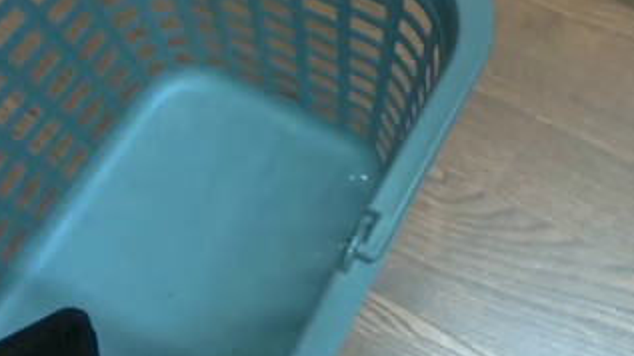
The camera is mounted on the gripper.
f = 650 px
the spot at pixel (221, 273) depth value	55.2 centimetres
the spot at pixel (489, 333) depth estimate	52.6 centimetres
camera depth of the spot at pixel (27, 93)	48.5 centimetres
